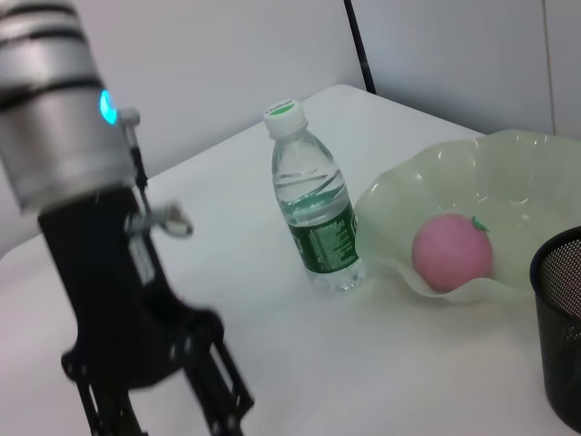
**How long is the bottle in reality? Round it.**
18 centimetres

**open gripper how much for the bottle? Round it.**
6 centimetres

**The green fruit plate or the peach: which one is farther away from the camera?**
the green fruit plate

